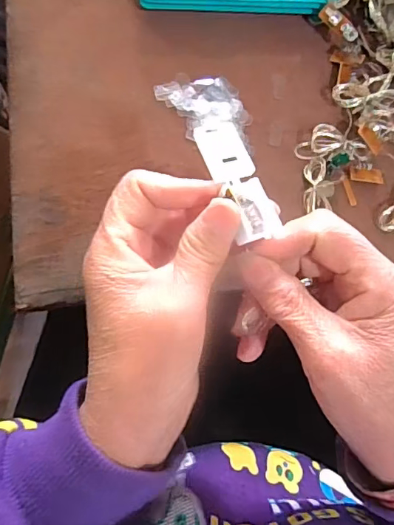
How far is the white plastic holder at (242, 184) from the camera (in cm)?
21.1
